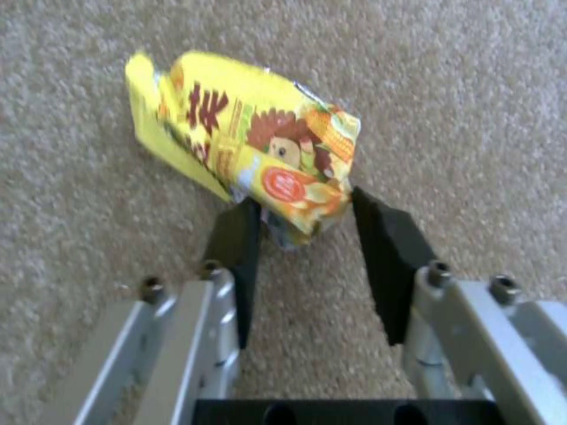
Give me the depth of the spot at pixel 36,186. Measure in inches.
Answer: 5.1
Compute the depth of the yellow wrapper seen at 237,130 in camera coordinates. Measure in inches.
Answer: 4.5
I want to know how far the spot at pixel 470,264 is from the camera. Measure in inches.
Answer: 6.0
The spot at pixel 196,151 is it farther from camera than the spot at pixel 529,188? (Y/N)
Answer: N.
Looking at this photo, what's the depth of the spot at pixel 547,338, in inches?
Answer: 2.7
Which sits closer to the camera, the spot at pixel 228,163 or the spot at pixel 170,167, in this frame?
Answer: spot at pixel 228,163
